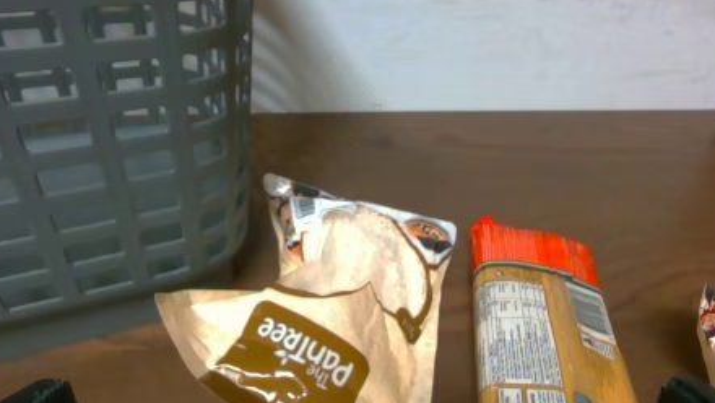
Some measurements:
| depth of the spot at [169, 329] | 25.6cm |
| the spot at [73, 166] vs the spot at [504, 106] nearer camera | The spot at [73, 166] |
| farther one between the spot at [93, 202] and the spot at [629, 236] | The spot at [629, 236] |
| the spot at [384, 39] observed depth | 58.7cm |
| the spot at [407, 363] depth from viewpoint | 29.9cm |
